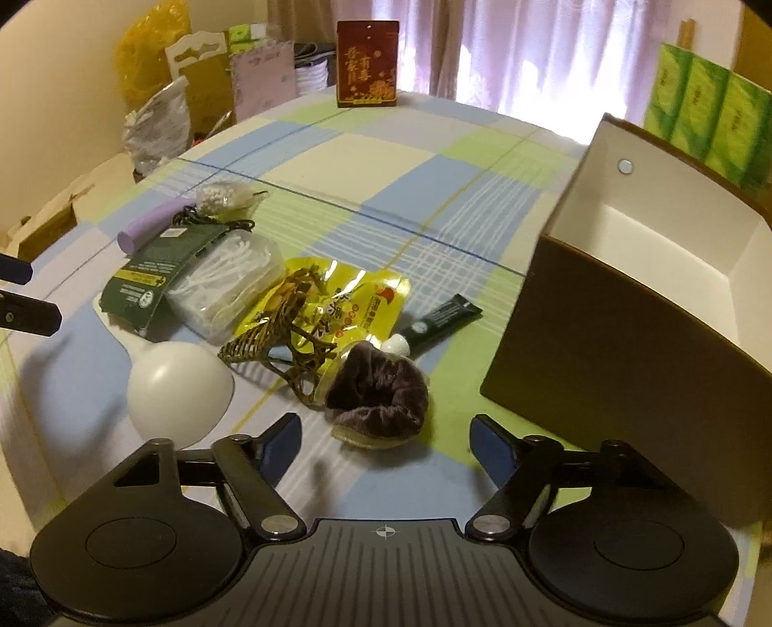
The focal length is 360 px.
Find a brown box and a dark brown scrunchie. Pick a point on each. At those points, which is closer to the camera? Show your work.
Brown box: pixel (639, 332), depth ≈ 11.8 cm
Dark brown scrunchie: pixel (379, 392), depth ≈ 17.8 cm
Compare the depths: 11.8 < 17.8
Closer to the camera: brown box
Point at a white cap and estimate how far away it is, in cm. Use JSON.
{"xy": [400, 342], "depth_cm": 21.9}
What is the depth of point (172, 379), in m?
0.185
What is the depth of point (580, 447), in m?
0.186
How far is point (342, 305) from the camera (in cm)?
23.5
